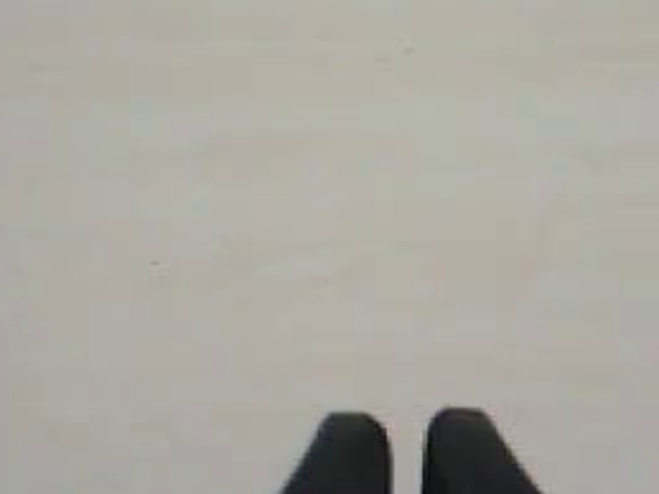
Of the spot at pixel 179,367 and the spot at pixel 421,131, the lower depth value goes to the spot at pixel 179,367.
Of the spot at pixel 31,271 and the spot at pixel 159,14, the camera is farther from the spot at pixel 159,14.
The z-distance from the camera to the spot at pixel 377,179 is 486 mm.
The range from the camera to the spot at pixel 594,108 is 523 mm.
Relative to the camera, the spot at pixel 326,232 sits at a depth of 459 mm.
